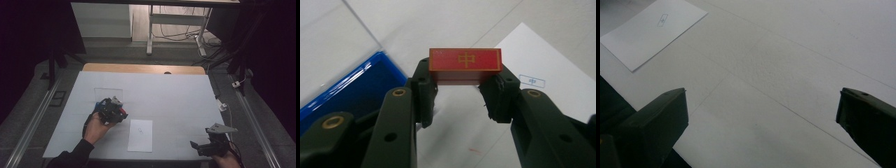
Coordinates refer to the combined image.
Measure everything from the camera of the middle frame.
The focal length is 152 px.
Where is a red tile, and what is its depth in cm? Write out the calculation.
Position in the image: (465, 64)
Opposite edges: (428, 66), (502, 66)
Apparent span = 502 − 428 = 74 px
Real span ≈ 3.8 cm
Depth = focal length × real span / apparent span = 152 × 3.8 / 74 = 7.8 cm
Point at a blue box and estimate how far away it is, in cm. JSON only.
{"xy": [352, 91], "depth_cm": 15.0}
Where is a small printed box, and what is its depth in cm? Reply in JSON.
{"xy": [531, 81], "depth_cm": 17.2}
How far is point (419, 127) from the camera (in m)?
0.156
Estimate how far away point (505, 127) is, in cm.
15.8
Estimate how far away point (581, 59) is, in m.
0.183
